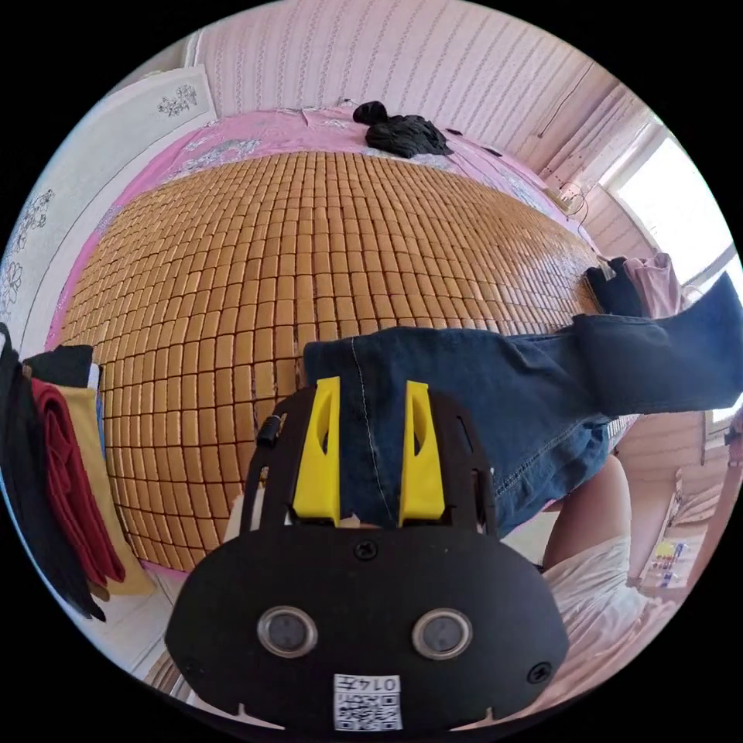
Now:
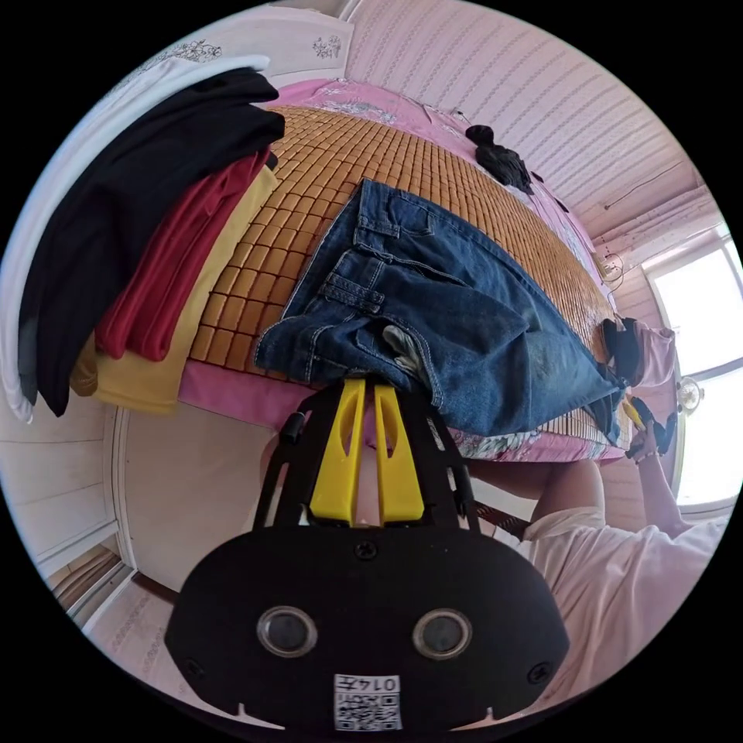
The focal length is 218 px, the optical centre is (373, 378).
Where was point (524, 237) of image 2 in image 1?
[449, 219]
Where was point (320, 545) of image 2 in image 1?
on the gripper
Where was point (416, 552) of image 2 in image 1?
on the gripper
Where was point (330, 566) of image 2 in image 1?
on the gripper
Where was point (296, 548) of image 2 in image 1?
on the gripper
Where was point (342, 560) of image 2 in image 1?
on the gripper
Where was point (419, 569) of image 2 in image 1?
on the gripper
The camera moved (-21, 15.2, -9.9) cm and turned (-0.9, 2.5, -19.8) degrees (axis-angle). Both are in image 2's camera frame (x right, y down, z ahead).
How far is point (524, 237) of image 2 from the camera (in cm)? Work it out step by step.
Same point in image 1: (449, 219)
Lens distortion: too large to triangulate
Depth by eye ≈ 51.0 cm
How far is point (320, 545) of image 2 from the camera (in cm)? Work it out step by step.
Same point in image 1: it moves with the camera, so can't triangulate
Depth by eye ≈ 4.6 cm
